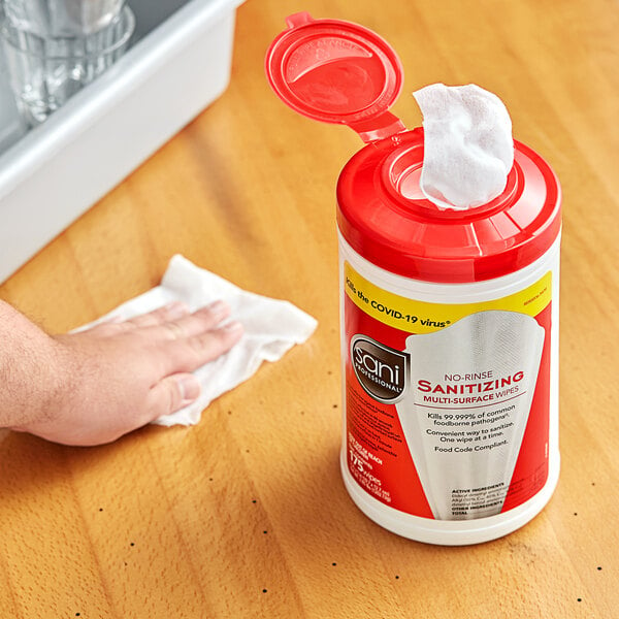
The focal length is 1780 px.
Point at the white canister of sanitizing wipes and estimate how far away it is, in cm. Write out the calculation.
Position in the image: (432, 311)
Opposite edges: (358, 26), (494, 538)
Apparent size = sqrt((494 - 358)**2 + (538 - 26)**2) = 530 px
Actual size ~ 29.4 cm
Distance = focal length * actual size / apparent size = 1780 * 29.4 / 530 = 98.7 cm
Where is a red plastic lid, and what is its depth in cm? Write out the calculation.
Position in the image: (436, 232)
Opposite edges: (337, 203), (560, 228)
Apparent size = sqrt((560 - 337)**2 + (228 - 203)**2) = 224 px
Actual size ~ 11.8 cm
Distance = focal length * actual size / apparent size = 1780 * 11.8 / 224 = 93.8 cm
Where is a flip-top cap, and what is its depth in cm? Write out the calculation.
Position in the image: (336, 74)
Opposite edges: (275, 38), (404, 128)
Apparent size = sqrt((404 - 275)**2 + (128 - 38)**2) = 157 px
Actual size ~ 8.8 cm
Distance = focal length * actual size / apparent size = 1780 * 8.8 / 157 = 99.8 cm
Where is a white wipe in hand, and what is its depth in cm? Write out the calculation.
Position in the image: (243, 306)
Opposite edges: (118, 306), (305, 339)
Apparent size = sqrt((305 - 118)**2 + (339 - 306)**2) = 190 px
Actual size ~ 13.0 cm
Distance = focal length * actual size / apparent size = 1780 * 13.0 / 190 = 121.8 cm
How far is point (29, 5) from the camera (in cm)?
130.7
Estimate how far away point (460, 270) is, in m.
0.922
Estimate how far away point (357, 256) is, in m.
0.951
